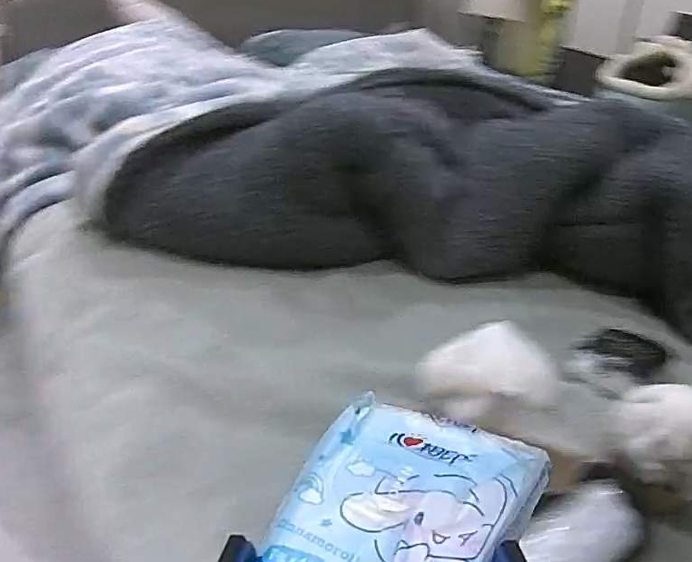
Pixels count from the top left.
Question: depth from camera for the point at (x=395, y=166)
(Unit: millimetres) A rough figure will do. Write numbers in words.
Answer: Four hundred six millimetres

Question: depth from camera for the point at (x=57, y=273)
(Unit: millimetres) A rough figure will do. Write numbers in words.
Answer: Four hundred forty-eight millimetres

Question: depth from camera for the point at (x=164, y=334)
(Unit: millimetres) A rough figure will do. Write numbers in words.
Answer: Three hundred forty-five millimetres

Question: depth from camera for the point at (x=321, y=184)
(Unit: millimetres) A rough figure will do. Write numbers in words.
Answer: Four hundred one millimetres

